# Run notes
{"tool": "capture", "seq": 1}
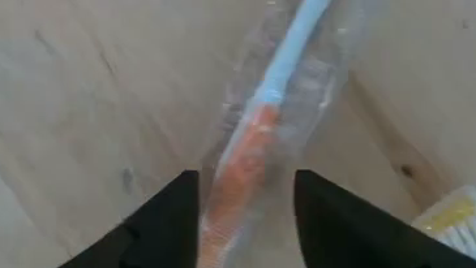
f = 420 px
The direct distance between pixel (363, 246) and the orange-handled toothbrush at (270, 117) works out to 5.1cm.
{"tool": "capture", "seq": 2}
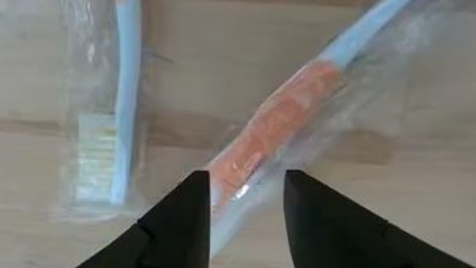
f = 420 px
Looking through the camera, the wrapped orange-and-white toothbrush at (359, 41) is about 11.3cm away.
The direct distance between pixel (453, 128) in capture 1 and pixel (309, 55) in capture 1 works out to 4.2cm.
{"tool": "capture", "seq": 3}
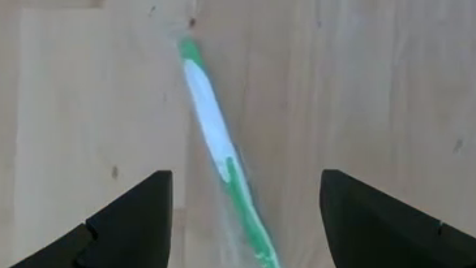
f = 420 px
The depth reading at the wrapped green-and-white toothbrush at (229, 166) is 20.0cm.
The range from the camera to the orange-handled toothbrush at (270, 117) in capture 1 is 11.5cm.
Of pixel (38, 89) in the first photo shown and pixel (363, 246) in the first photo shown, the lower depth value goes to pixel (363, 246) in the first photo shown.
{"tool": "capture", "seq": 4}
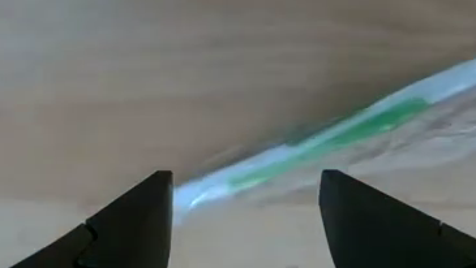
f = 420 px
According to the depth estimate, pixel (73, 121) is 14.3cm from the camera.
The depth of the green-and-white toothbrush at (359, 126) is 12.4cm.
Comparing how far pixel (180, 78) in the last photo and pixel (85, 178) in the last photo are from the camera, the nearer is pixel (180, 78) in the last photo.
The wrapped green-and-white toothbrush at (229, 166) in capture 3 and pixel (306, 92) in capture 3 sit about 5.0cm from each other.
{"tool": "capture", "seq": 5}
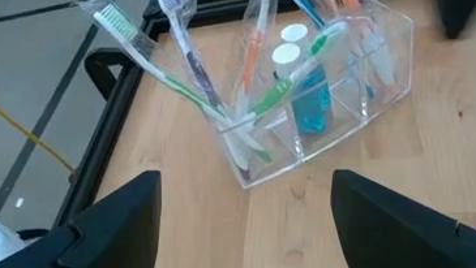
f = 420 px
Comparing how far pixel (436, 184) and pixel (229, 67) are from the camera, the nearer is pixel (436, 184).
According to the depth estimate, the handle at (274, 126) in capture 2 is 12.8cm from the camera.
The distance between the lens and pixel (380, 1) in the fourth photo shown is 10.3cm.
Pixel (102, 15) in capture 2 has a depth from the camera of 11.5cm.
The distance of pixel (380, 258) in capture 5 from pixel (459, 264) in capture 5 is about 2.3cm.
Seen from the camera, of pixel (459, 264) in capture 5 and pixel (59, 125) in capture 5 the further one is pixel (59, 125) in capture 5.
